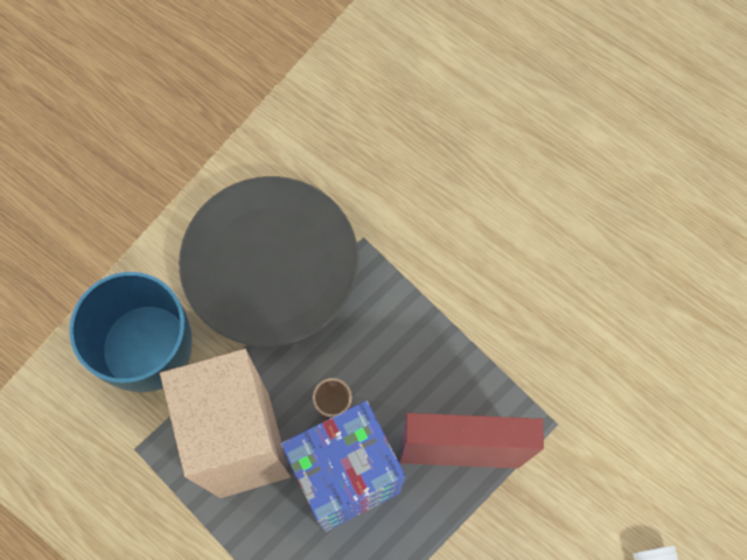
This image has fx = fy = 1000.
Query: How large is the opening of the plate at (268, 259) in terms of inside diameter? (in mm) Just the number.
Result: 197
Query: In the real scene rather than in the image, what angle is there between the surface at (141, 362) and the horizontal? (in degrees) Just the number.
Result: 0
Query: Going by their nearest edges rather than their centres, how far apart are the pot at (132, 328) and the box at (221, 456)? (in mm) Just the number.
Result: 38
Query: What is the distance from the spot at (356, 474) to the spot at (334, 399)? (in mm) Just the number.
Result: 203
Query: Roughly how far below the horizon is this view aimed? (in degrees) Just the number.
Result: 73
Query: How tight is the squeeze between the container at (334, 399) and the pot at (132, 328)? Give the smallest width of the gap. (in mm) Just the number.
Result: 141
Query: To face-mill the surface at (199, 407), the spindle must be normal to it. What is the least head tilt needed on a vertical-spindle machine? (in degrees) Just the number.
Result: 0
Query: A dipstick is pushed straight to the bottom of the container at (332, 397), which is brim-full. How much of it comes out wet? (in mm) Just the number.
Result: 50
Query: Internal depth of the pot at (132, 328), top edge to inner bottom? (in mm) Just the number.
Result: 96
